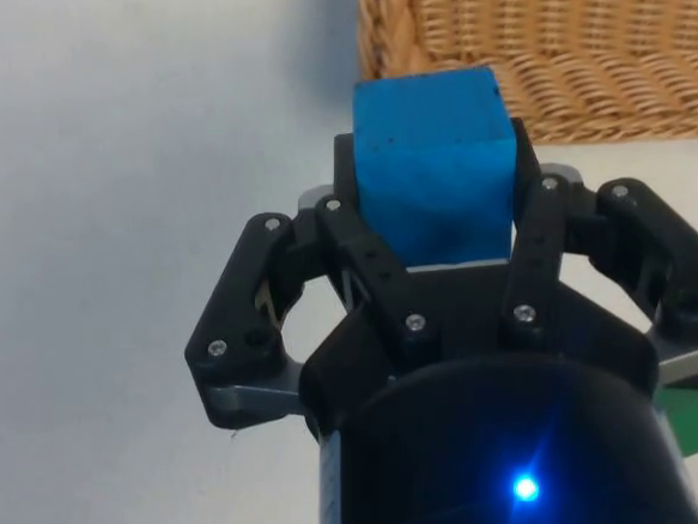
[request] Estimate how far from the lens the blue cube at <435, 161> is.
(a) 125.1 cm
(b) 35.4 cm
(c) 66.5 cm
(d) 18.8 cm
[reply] d
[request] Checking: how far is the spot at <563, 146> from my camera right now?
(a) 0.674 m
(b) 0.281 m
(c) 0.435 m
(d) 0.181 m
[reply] c
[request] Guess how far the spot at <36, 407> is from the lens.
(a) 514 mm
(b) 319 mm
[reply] a
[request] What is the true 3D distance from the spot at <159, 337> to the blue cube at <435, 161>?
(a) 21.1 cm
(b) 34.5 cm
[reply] b
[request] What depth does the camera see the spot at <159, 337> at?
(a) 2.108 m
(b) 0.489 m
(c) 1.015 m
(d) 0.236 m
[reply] b
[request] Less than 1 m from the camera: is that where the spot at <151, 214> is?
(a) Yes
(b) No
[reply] a
